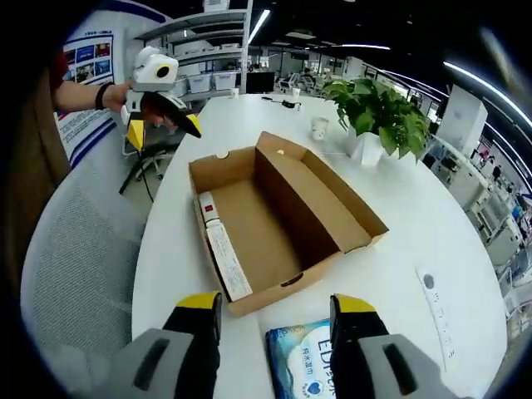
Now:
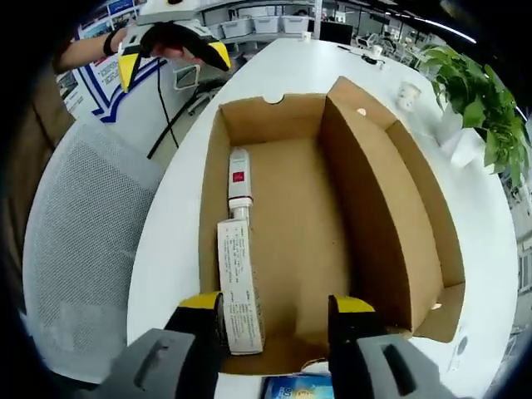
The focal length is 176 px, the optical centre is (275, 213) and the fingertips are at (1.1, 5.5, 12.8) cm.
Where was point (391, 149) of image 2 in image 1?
[306, 172]
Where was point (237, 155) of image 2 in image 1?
[204, 196]
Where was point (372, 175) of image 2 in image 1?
[295, 193]
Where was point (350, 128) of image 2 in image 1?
[274, 166]
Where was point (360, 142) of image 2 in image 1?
[282, 174]
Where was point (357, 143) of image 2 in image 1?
[280, 175]
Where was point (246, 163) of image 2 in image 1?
[212, 200]
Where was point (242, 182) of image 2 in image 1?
[212, 211]
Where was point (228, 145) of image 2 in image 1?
[195, 192]
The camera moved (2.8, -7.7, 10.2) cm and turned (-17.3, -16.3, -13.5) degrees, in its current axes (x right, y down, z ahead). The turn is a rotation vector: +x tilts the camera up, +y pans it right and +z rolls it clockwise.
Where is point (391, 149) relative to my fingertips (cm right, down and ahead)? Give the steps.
Match in image 1: (306, 172)
Lens distortion: too large to triangulate
Depth by eye: about 22.4 cm
Right of the camera: about 18.5 cm
Down from the camera: about -10.4 cm
From the fingertips = (right, down, depth) - fingertips = (18.5, -10.4, 22.4) - (1.1, 5.5, 12.8) = (17.4, -15.9, 9.6) cm
Would the fingertips close on that exact spot? no
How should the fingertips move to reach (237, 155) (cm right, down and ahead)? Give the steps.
Match in image 1: (204, 196)
Lens distortion: too large to triangulate
Depth by eye: about 23.0 cm
Right of the camera: about -5.3 cm
Down from the camera: about -8.1 cm
From the fingertips = (right, down, depth) - fingertips = (-5.3, -8.1, 23.0) - (1.1, 5.5, 12.8) = (-6.4, -13.6, 10.2) cm
Would the fingertips close on that exact spot? no
